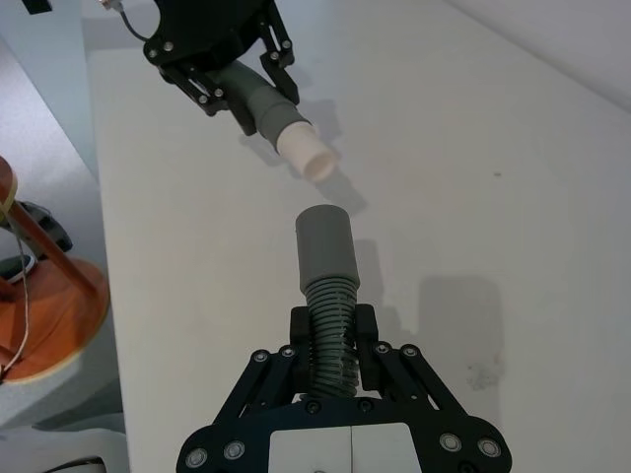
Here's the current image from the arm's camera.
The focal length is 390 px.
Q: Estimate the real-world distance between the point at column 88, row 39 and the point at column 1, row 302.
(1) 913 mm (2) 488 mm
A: 1
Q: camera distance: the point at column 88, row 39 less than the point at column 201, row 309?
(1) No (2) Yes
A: 1
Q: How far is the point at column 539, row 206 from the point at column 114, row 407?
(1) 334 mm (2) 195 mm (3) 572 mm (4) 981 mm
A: 4
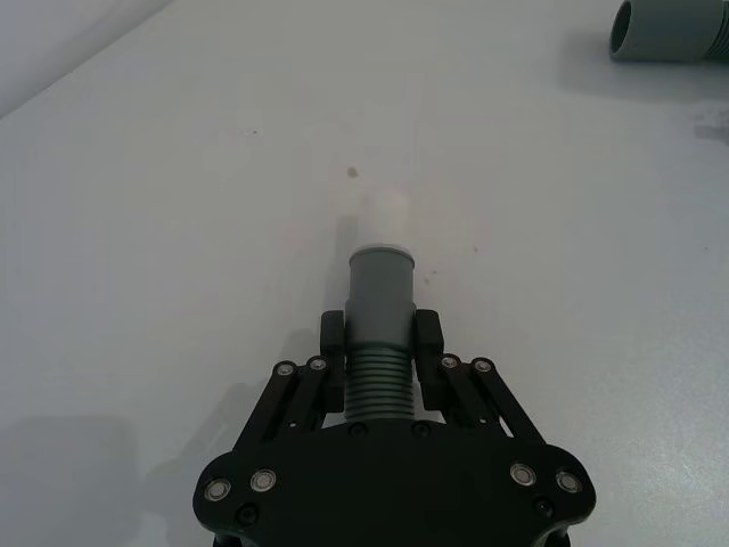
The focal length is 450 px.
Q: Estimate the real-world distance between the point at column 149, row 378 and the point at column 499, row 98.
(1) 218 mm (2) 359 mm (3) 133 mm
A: 1
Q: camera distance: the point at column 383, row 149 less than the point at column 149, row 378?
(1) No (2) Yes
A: 1
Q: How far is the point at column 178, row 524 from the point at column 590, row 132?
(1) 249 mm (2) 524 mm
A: 1
